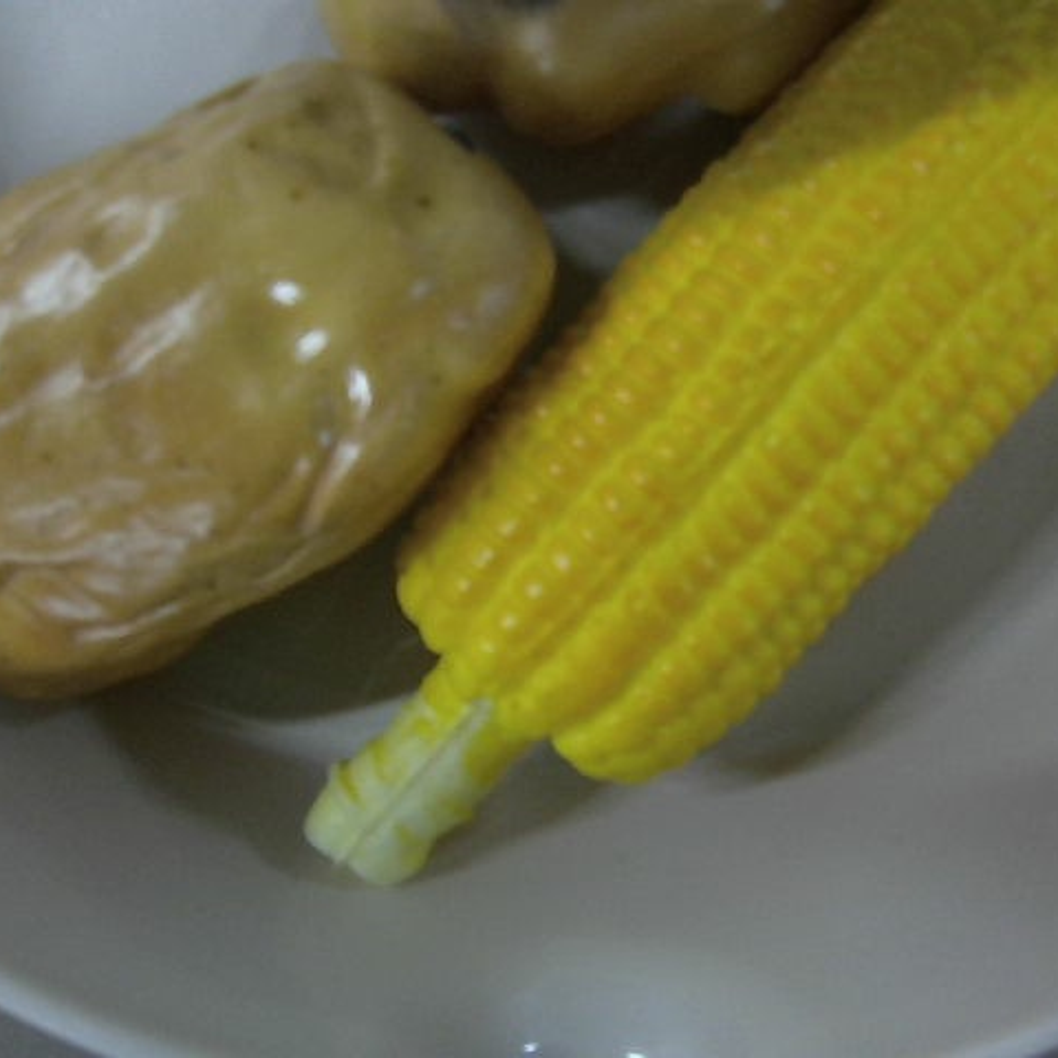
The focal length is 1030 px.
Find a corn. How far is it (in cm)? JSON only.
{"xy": [814, 419], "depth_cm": 12.4}
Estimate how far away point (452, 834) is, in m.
0.143
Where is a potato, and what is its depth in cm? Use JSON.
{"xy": [175, 375], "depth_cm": 11.4}
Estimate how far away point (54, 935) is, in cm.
11.7
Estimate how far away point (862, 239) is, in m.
0.126
